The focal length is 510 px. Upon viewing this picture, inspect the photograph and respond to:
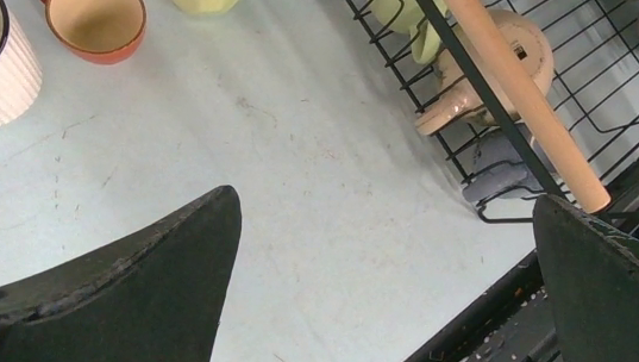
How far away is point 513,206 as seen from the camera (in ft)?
1.655

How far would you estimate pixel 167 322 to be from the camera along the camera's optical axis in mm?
110

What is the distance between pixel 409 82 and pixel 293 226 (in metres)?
0.177

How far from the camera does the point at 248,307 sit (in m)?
0.430

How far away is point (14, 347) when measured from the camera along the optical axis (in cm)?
6.8

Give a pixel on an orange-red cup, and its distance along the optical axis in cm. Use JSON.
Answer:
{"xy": [98, 16], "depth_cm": 42.3}

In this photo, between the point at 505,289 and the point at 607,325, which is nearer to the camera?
the point at 607,325

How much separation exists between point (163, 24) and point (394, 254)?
0.285 metres

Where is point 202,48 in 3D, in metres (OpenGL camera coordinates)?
(-0.100, 0.116, -0.457)

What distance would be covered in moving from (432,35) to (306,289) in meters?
0.240

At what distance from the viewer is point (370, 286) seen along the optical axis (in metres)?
0.456

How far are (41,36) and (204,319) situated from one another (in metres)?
0.384

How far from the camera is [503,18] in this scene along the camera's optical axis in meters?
0.402

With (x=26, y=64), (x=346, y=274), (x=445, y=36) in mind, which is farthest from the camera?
(x=346, y=274)

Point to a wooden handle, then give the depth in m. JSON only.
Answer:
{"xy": [483, 30], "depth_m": 0.296}

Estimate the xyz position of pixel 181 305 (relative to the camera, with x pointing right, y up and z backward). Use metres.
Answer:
(-0.029, -0.026, -0.116)

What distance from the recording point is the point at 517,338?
1.569ft

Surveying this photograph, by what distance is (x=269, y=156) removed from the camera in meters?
0.455

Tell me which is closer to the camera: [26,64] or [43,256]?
[26,64]
